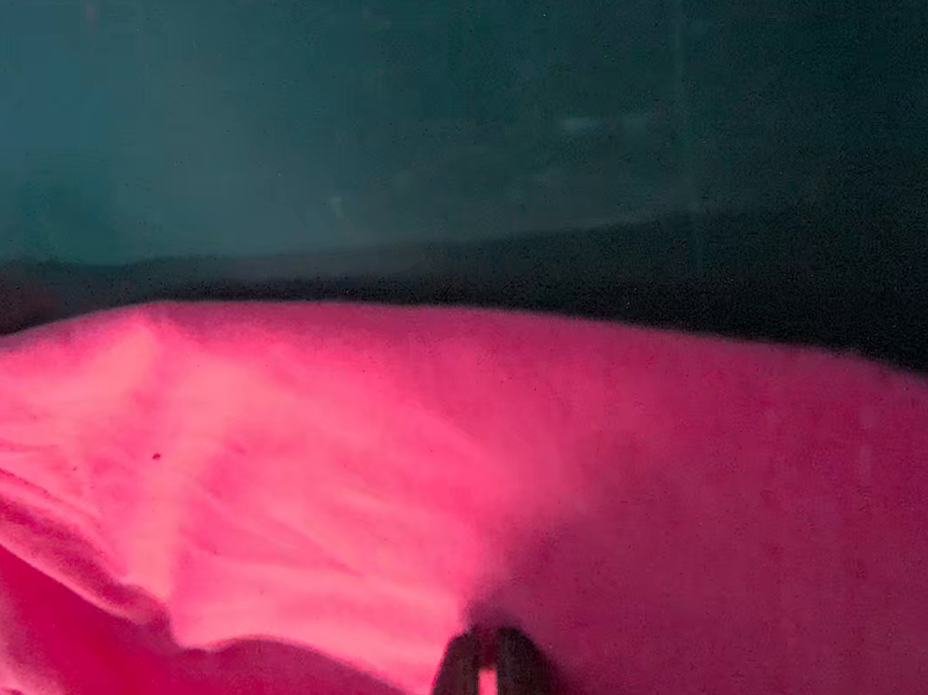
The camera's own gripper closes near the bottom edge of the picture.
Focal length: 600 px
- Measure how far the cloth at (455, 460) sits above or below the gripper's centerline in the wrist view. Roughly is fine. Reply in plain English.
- Around 4cm up, I think.
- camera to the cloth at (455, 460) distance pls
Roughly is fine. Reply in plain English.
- Somewhere near 8cm.
